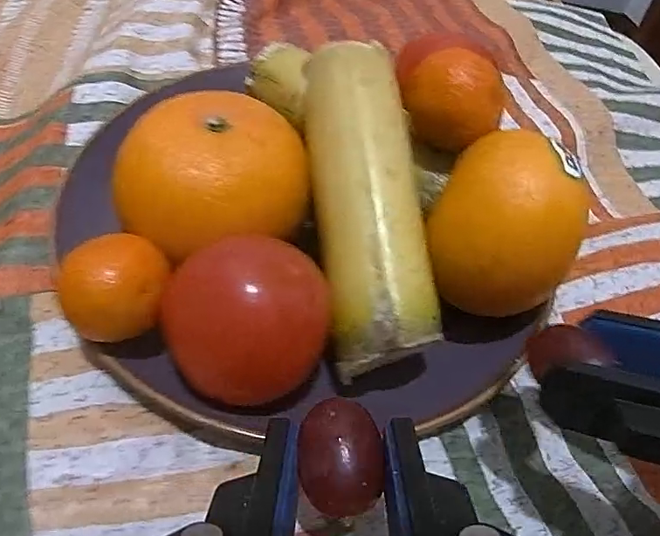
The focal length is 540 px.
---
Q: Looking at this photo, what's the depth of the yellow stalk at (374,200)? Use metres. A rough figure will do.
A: The distance from the camera to the yellow stalk at (374,200) is 0.15 metres.
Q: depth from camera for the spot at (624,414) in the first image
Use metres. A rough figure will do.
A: In camera coordinates, the spot at (624,414) in the first image has a depth of 0.10 metres.
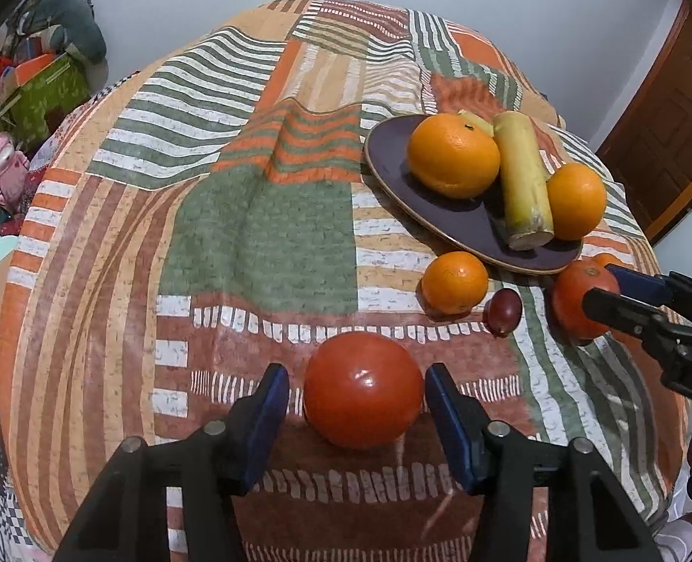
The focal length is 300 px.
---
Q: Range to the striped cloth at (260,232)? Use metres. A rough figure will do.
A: From the lens, the striped cloth at (260,232) is about 0.16 metres away.
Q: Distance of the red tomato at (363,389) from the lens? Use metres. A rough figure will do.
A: The distance from the camera to the red tomato at (363,389) is 0.09 metres.
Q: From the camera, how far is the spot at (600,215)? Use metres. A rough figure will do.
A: From the viewpoint of this photo, the spot at (600,215) is 0.15 metres away.
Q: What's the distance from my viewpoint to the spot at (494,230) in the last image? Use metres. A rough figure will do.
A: The distance from the camera to the spot at (494,230) in the last image is 0.19 metres.
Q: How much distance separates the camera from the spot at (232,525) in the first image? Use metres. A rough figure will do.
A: Along the camera's viewing axis, the spot at (232,525) in the first image is 0.08 metres out.
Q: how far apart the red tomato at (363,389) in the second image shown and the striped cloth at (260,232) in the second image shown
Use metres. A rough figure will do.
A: The estimated distance from the striped cloth at (260,232) in the second image shown to the red tomato at (363,389) in the second image shown is 0.11 metres.
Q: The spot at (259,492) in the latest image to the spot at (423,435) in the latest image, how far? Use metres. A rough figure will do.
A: The Euclidean distance from the spot at (259,492) in the latest image to the spot at (423,435) in the latest image measures 0.07 metres.
